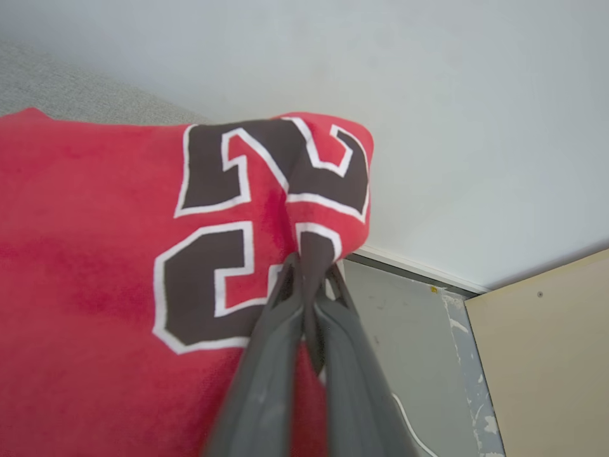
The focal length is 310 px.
1. Please determine how far apart the spot at (582, 434) and the spot at (585, 392) are. (in millimetres) Format: JSON
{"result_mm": 83}
2. Please determine how far apart the spot at (506, 112) and the spot at (504, 259) are. (in millimetres) Format: JSON
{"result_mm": 457}
3. Please determine how far apart the spot at (540, 426) and the spot at (366, 118) are. (in millimetres) Format: JSON
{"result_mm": 704}
4. I'd like to know which is nearer the camera: the spot at (540, 426) or the spot at (506, 112). Format: JSON
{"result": "spot at (506, 112)"}
5. Find the depth of the spot at (504, 259). (in millimetres) Format: JSON
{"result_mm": 748}
6. Check whether the distance from the camera to the spot at (366, 118) exceeds 640mm. Format: JSON
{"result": false}
7. Distance from camera to the spot at (602, 181): does it exceed 1000mm? Format: JSON
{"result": false}
8. Distance of the spot at (582, 434) from the lens, in millimetres? Format: JSON
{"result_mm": 506}
